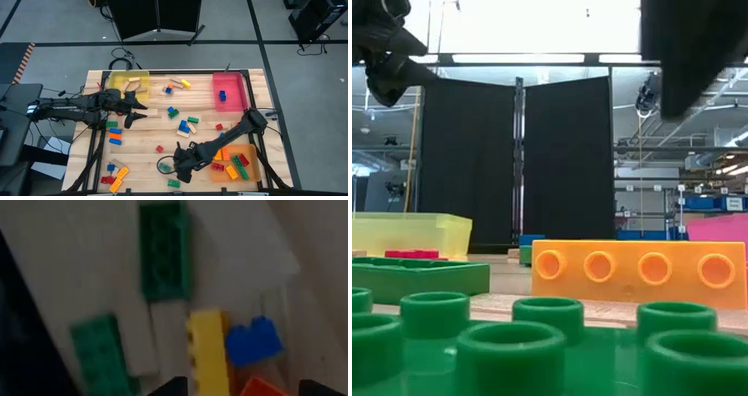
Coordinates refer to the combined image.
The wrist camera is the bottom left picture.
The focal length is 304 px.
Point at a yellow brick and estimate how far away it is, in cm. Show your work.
Location: (208, 359)
Opposite edges: (191, 363), (228, 360)
Apparent size = √((228 − 191)² + (363 − 360)²) = 37 px
True size ≈ 2.4 cm
Depth = focal length × true size / apparent size = 304 × 2.4 / 37 = 19.7 cm
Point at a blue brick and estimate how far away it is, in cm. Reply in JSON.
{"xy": [252, 341], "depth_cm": 18.6}
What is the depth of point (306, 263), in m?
0.209
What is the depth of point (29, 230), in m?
0.246
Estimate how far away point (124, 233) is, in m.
0.232
